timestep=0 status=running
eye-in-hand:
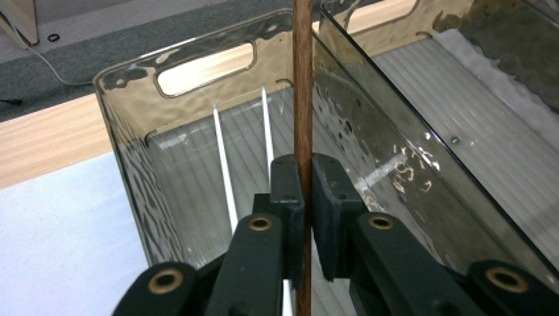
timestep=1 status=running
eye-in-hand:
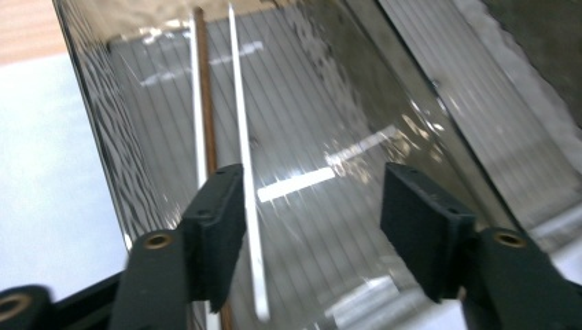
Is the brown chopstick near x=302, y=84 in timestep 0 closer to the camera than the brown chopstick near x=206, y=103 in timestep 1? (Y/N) Y
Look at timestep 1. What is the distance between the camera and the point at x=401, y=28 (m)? 0.276 meters
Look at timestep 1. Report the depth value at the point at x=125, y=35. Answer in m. 0.237 meters
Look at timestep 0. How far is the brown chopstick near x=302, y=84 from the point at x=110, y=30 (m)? 1.534 meters
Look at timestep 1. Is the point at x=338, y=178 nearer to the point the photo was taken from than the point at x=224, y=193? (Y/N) N
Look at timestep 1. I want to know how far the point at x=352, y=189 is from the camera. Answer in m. 0.218 meters
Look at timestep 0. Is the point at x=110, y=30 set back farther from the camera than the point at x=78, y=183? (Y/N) Y
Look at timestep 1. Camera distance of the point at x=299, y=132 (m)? 0.228 meters
